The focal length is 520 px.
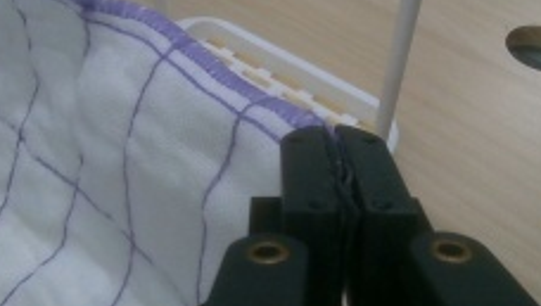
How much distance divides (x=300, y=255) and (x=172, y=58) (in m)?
0.111

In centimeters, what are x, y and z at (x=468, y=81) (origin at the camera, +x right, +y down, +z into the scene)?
(12.7, -4.6, 32.5)

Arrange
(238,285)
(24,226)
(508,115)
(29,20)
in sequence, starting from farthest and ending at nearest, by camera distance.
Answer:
(508,115)
(24,226)
(29,20)
(238,285)

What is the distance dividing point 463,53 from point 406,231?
29.9 cm

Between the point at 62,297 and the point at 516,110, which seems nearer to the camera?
the point at 62,297

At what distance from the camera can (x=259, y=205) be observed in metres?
0.093

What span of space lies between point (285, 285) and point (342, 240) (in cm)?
2.2

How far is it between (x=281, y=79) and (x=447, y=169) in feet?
0.362

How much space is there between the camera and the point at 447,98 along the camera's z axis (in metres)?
0.317

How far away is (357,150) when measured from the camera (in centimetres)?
9.8

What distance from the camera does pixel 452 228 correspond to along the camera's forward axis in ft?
0.854

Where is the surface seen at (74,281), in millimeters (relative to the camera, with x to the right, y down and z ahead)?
(-87, 57, 232)

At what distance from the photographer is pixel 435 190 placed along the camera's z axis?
0.274 meters

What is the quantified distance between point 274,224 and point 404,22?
5.38 inches

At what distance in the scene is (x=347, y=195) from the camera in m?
0.088

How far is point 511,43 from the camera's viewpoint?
0.360 metres

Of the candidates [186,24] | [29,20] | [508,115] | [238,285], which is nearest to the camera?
[238,285]

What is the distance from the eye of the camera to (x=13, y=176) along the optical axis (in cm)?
25.7

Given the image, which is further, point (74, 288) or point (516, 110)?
point (516, 110)

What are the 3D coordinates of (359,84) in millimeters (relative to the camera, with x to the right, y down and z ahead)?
(57, -44, 326)

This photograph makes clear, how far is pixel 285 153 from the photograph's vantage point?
0.318 ft

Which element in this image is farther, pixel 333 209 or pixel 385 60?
pixel 385 60
